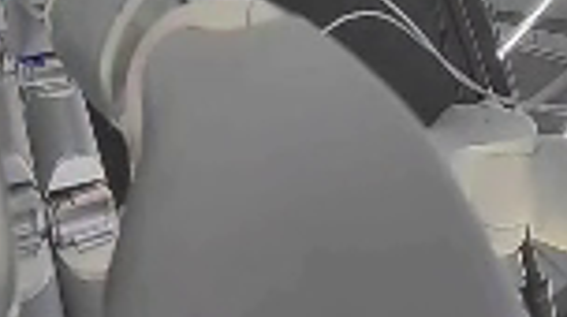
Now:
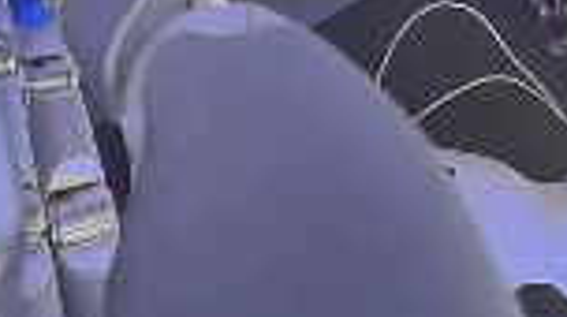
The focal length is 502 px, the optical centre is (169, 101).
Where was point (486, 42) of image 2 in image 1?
out of view
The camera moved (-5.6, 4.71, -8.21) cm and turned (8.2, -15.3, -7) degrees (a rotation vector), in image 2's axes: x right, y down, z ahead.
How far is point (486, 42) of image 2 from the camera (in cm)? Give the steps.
Match in image 1: out of view, so can't triangulate
Depth ≈ 66.9 cm
